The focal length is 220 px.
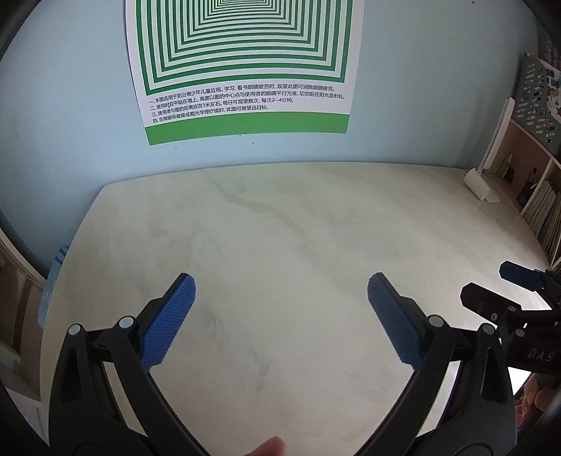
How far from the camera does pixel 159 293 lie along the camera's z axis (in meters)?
0.297

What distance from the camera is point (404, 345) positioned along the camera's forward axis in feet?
0.239

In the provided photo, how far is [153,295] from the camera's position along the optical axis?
0.293 metres

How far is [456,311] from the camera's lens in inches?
11.88

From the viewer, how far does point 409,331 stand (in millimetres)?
71

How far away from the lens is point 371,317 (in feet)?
1.000
